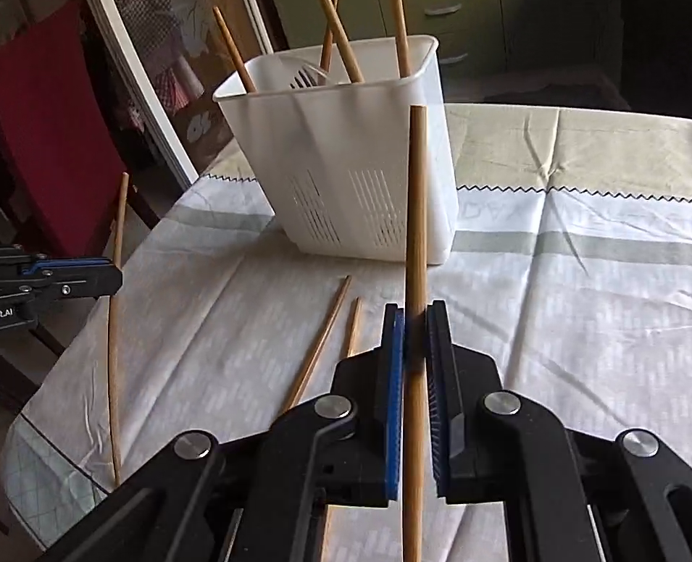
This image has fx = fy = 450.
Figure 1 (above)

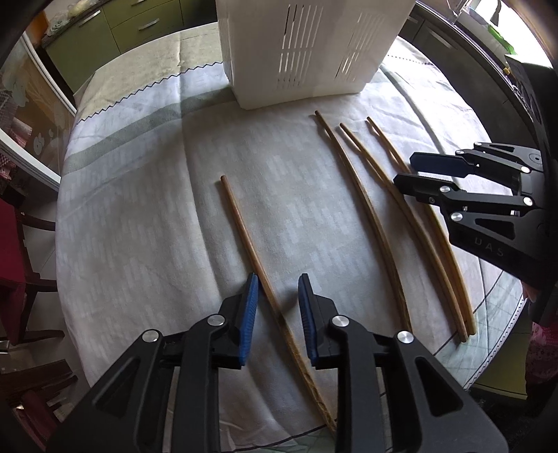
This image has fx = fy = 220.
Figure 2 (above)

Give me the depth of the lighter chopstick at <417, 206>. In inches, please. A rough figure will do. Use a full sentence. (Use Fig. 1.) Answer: From the lens, the lighter chopstick at <417, 206> is about 5 inches away.
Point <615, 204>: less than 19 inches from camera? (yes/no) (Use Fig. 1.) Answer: Yes
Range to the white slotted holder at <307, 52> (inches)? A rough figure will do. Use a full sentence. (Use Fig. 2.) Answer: The z-distance from the camera to the white slotted holder at <307, 52> is 4 inches.
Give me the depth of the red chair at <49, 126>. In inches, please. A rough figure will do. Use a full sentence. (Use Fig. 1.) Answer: The red chair at <49, 126> is at a depth of 34 inches.
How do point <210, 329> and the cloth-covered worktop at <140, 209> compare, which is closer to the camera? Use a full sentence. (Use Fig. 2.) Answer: Weighing point <210, 329> against the cloth-covered worktop at <140, 209> for camera distance, the nearer is point <210, 329>.
